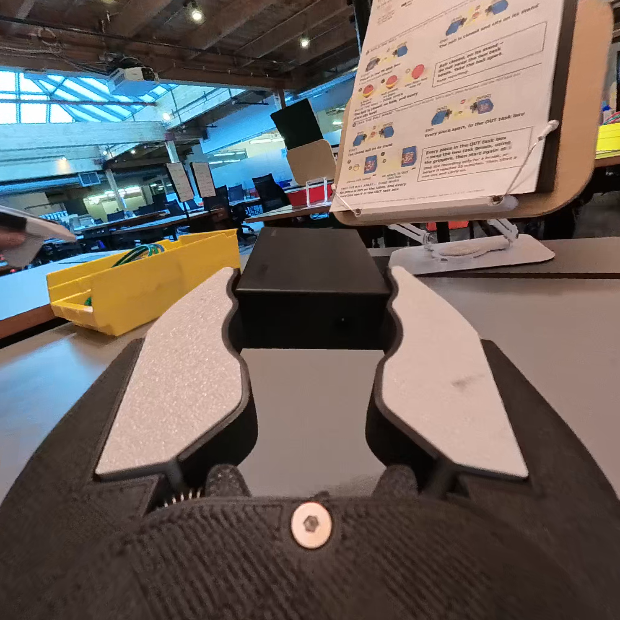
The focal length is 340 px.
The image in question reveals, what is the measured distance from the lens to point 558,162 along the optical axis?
340mm

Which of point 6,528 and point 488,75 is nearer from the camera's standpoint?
point 6,528

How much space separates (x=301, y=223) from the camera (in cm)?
238.7

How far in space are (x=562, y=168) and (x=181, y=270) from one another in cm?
54.5

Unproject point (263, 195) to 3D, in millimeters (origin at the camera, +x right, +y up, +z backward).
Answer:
(-643, 1608, -4603)

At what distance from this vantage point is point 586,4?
1.075 ft

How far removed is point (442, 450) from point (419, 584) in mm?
24

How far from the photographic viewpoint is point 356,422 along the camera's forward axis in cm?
24.2

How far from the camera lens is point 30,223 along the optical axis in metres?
0.371

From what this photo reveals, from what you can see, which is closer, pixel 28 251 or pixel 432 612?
pixel 432 612

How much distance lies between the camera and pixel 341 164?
540 millimetres

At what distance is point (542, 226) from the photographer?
1.704 metres

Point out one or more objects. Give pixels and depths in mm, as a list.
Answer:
- yellow bin [144, 279]: 531 mm
- tilted stand [458, 62]: 417 mm
- switch [310, 279]: 119 mm

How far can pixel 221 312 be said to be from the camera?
0.100m

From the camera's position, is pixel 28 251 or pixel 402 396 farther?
pixel 28 251

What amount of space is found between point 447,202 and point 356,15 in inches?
25.52

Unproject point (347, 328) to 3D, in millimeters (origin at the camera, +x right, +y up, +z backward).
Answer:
(13, -6, -118)

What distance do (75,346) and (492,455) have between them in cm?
59.9
